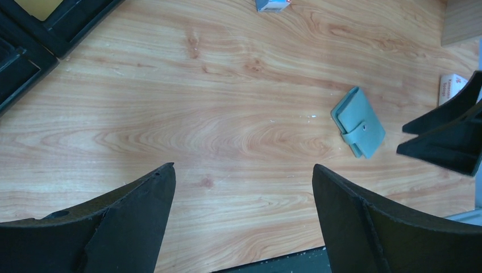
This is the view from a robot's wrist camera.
Q: In 3D, how far are the fingertips from the card holder at (359, 121) in mm? Just the number.
A: 331
